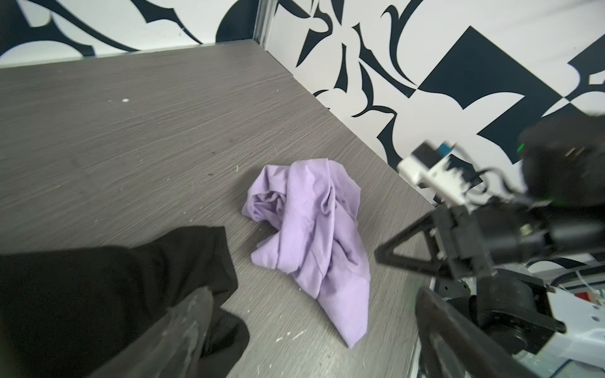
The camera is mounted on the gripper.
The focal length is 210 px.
Locate the lavender cloth with one point. Format: JSON
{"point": [311, 222]}
What's the spacing between the jaw tips and the black cloth at pixel (98,287)? (Unit: cm) Format: JSON
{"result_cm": 23.1}
